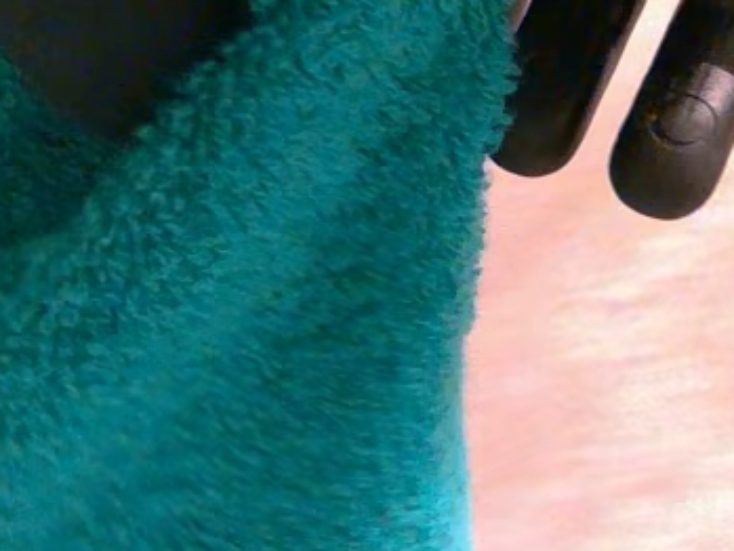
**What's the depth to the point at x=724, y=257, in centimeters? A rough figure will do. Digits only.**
56

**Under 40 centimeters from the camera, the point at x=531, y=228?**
no

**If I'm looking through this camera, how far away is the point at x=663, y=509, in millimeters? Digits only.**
543

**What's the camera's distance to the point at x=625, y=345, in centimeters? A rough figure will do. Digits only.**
57

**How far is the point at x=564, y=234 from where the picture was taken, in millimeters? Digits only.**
603

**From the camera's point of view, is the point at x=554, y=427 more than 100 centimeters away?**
no

